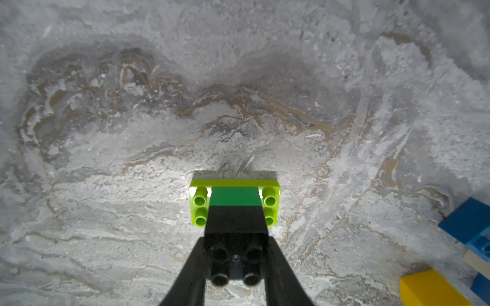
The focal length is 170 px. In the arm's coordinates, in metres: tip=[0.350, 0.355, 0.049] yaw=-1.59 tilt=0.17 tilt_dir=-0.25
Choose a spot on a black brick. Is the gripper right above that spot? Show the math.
Black brick: at (236, 220)
Spot straight below the gripper: (238, 247)
Gap right in the image ≈ -0.001 m
Gap up in the image ≈ 0.015 m
Image right, in the arm's axes = (cos(yaw), sin(yaw)) = (cos(-1.59), sin(-1.59)) = (-0.019, -1.000)
Image up, in the arm's axes = (-sin(yaw), cos(yaw)) = (1.000, -0.019)
Move = gap right × image right + gap up × image up = -0.001 × (-0.019, -1.000) + 0.015 × (1.000, -0.019) = (0.015, 0.001) m
Goal = tip + move = (0.350, 0.355) + (0.015, 0.001) = (0.365, 0.356) m
Distance to move = √(0.015² + 0.001²) = 0.015 m
Lined up (within 0.02 m)? 0.015 < 0.02, so yes
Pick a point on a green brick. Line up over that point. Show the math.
Green brick: at (235, 196)
Spot straight below the gripper: (238, 247)
Gap right in the image ≈ -0.001 m
Gap up in the image ≈ 0.017 m
Image right, in the arm's axes = (cos(yaw), sin(yaw)) = (cos(-1.59), sin(-1.59)) = (-0.019, -1.000)
Image up, in the arm's axes = (-sin(yaw), cos(yaw)) = (1.000, -0.019)
Move = gap right × image right + gap up × image up = -0.001 × (-0.019, -1.000) + 0.017 × (1.000, -0.019) = (0.017, 0.001) m
Goal = tip + move = (0.350, 0.355) + (0.017, 0.001) = (0.367, 0.356) m
Distance to move = √(0.017² + 0.001²) = 0.017 m
Lined up before the move (within 0.02 m)? 0.017 < 0.02, so yes
